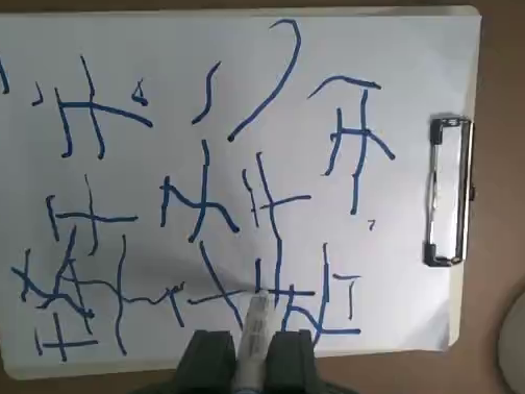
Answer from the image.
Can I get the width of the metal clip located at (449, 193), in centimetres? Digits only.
3.1
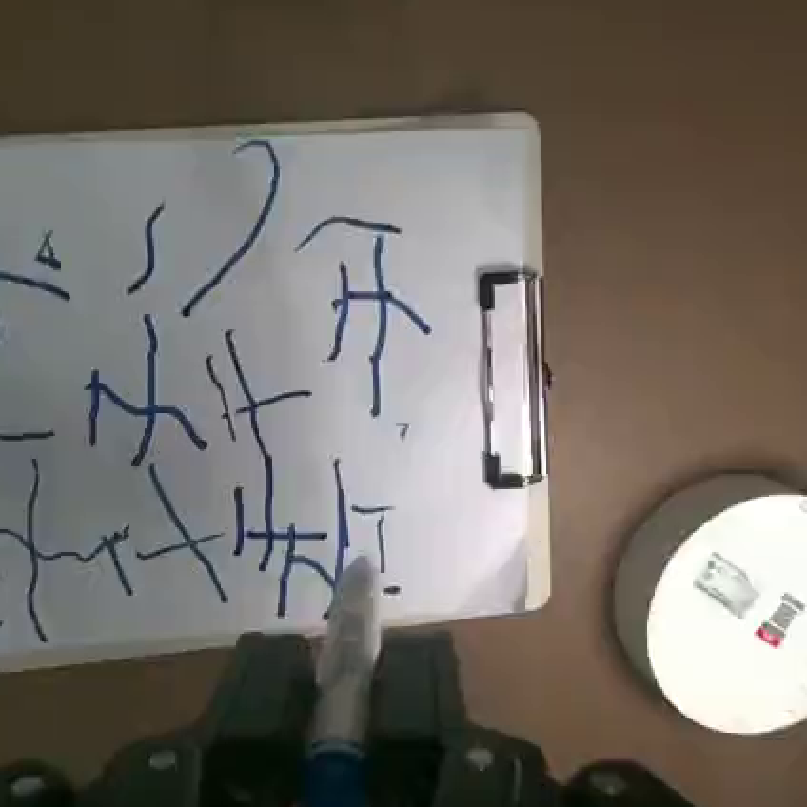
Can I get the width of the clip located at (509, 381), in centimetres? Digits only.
3.0
